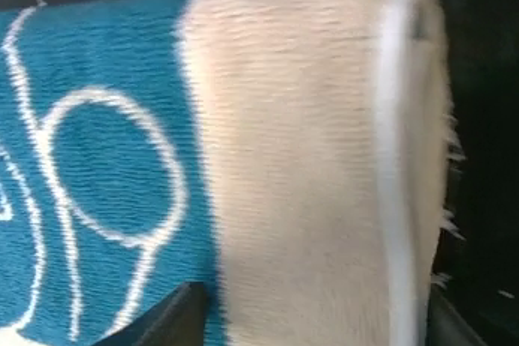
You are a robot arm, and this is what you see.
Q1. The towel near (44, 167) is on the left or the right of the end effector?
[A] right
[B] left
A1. B

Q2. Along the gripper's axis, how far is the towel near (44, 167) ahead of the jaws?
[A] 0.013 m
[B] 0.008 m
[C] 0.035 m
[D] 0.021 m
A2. C

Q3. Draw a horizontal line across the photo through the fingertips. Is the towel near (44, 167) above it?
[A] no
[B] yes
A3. B

